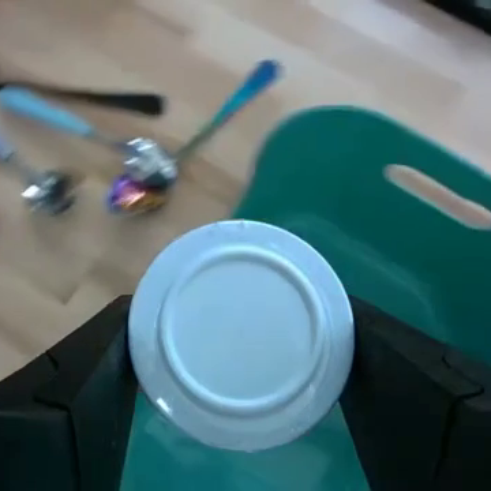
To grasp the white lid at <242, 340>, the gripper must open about 4.4 cm.
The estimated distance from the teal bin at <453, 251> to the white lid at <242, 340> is 22.9 cm.
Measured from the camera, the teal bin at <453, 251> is 26.4 cm away.
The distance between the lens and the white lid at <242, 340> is 8.5 cm.
